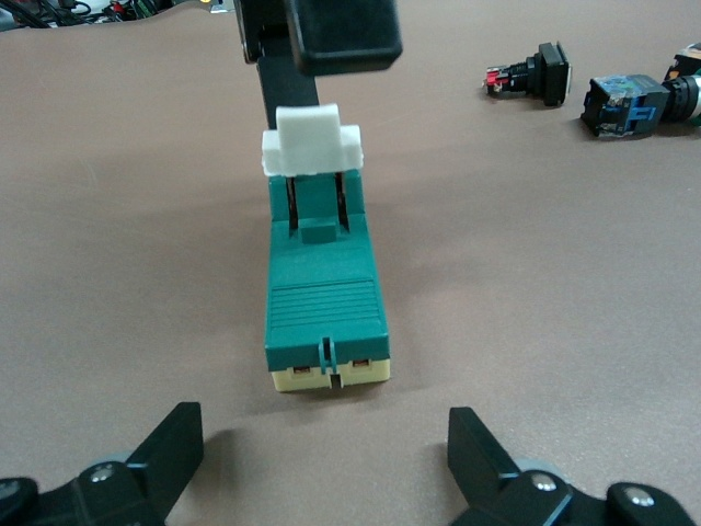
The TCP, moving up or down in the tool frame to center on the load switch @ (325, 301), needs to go fifty millimetres up.
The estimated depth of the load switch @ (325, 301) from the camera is one hundred fifty-seven millimetres.
